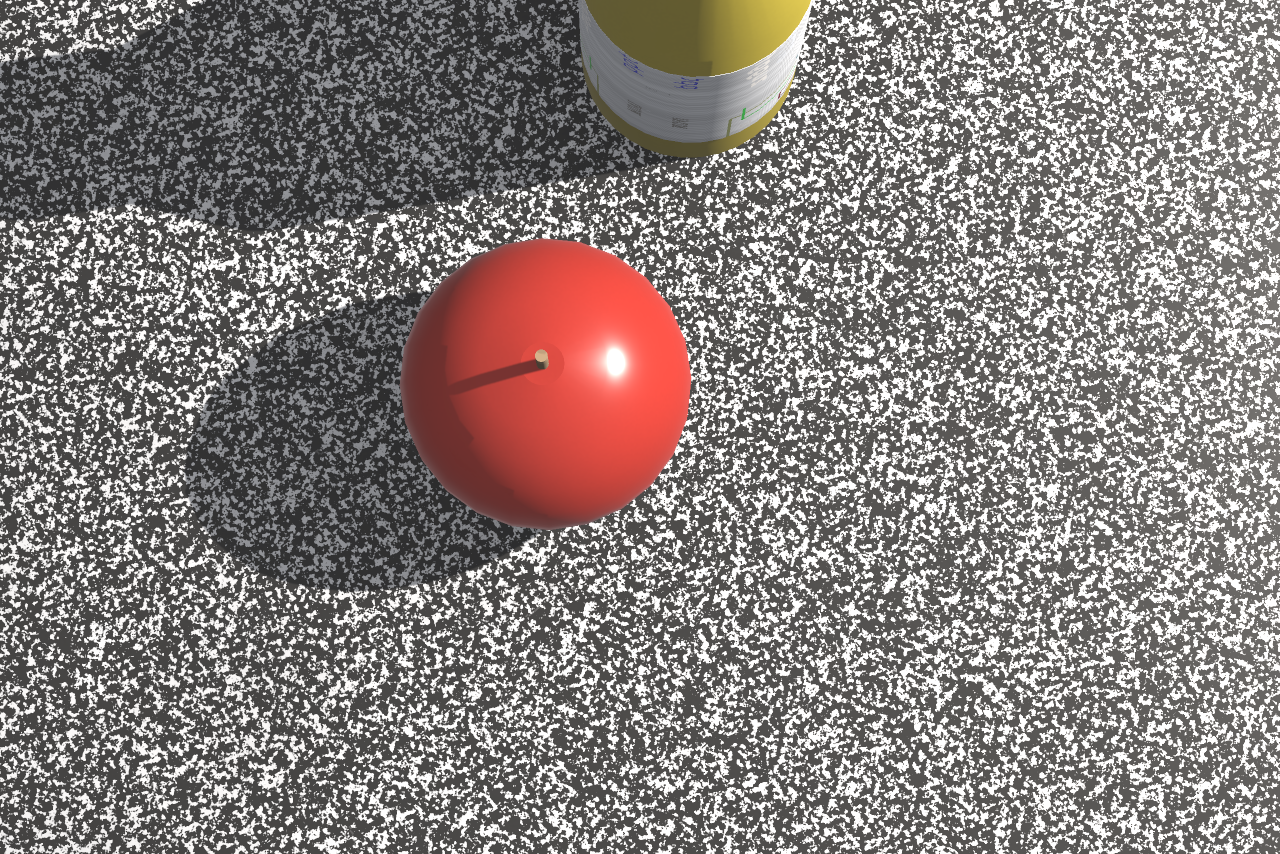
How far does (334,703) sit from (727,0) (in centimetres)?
18.3

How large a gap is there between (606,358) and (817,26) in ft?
0.366

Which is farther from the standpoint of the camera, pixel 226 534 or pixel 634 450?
pixel 226 534

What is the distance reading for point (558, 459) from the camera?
22.82 inches

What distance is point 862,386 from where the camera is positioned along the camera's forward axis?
634 millimetres

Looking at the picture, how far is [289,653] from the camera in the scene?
625 mm

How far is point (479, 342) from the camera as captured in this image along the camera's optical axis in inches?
22.82

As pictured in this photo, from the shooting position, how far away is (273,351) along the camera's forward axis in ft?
2.081

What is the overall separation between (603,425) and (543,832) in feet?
0.324

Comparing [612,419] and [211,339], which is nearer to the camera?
[612,419]

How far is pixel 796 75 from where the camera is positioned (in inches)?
25.33

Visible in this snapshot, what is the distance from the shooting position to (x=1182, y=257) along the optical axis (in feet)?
2.095

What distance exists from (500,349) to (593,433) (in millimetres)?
25

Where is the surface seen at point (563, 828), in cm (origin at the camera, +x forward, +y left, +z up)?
(62.1, 1.7, -8.7)

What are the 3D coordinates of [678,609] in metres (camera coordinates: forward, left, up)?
(0.627, -0.008, -0.040)

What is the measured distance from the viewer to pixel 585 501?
58.9 cm

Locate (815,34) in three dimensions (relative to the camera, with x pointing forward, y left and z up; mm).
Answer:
(645, -40, 89)

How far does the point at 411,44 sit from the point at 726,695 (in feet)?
0.533

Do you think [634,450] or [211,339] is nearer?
[634,450]

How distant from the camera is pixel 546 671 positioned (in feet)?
2.052

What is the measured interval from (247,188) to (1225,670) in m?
0.242
